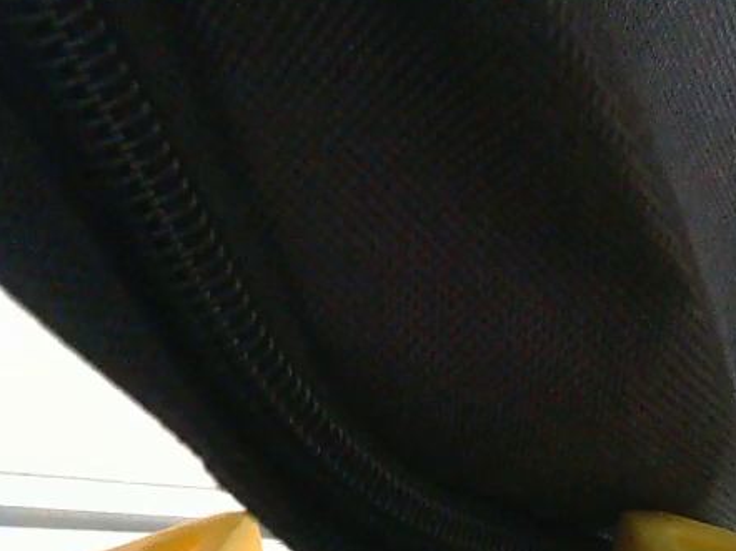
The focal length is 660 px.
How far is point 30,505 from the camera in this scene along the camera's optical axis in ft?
0.587

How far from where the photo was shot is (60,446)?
0.173 metres

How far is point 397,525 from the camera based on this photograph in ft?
0.270

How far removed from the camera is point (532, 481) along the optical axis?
87 millimetres

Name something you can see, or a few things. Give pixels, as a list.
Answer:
- large black soft fabric backpack (523, 197)

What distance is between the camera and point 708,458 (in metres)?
0.085

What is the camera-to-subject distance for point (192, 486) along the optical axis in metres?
0.190

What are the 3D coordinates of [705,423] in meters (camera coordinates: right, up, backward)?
(0.045, -0.020, -0.083)

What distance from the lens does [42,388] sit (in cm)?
16.5

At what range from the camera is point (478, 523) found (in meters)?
0.085
